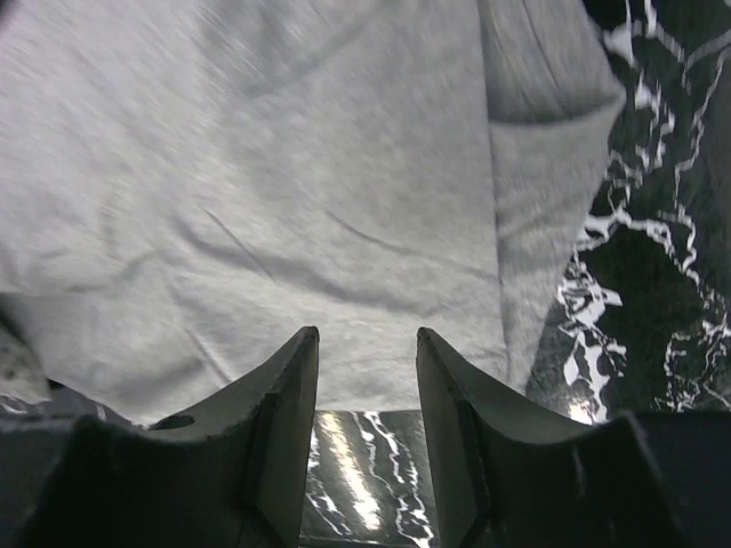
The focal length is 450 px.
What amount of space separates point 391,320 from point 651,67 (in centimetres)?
15.0

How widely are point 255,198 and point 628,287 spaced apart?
0.18 metres

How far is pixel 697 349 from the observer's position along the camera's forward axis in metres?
0.19

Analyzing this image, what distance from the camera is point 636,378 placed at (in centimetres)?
20.4

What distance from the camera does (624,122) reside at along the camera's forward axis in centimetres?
16.2

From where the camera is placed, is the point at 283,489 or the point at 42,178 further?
the point at 42,178

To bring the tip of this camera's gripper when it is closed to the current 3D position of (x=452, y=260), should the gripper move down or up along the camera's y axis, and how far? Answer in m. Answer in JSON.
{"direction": "up", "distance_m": 0.028}

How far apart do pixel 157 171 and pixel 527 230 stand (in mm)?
188

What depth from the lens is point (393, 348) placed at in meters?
0.24

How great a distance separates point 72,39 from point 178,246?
111 mm

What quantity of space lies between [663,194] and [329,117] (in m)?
0.14

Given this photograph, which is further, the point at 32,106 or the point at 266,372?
the point at 32,106

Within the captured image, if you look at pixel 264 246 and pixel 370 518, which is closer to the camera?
pixel 264 246

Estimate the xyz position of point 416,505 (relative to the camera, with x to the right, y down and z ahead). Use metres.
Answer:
(0.030, 0.146, 0.288)

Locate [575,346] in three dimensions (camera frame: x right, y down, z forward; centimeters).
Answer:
(9.5, 3.1, 20.6)

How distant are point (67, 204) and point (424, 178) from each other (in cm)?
21.6

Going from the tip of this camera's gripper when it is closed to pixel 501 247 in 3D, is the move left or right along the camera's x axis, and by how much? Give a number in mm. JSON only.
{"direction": "right", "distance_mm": 60}

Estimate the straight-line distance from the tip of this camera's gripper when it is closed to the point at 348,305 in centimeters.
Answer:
8.6

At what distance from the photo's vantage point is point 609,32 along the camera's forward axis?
152 mm

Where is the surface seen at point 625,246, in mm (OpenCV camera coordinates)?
(104, -13, 181)

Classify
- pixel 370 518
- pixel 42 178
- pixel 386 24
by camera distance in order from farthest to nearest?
1. pixel 370 518
2. pixel 42 178
3. pixel 386 24

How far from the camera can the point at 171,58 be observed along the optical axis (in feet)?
0.67

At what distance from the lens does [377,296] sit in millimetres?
226

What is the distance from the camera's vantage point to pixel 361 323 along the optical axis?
0.778 feet

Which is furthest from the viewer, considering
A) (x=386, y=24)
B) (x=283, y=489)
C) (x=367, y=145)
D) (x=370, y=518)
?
(x=370, y=518)

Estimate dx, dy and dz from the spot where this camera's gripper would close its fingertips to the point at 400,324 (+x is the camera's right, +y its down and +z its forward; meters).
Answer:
(0.017, 0.004, 0.081)

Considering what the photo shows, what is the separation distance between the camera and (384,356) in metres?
0.24
